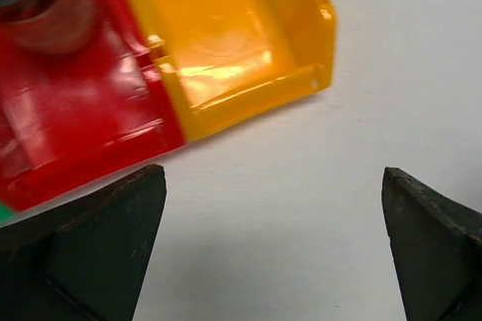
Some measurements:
sideways alignment to the yellow bin @ x=224, y=27 (inches; use signs: + is left): 1.8
sideways offset of the red bin @ x=73, y=117 from fingertips (inches; positive means left): 6.1
camera range to the red bin @ x=73, y=117 (inches): 11.5
the yellow bin @ x=224, y=27 along-axis offset from the gripper tips (inches): 7.3
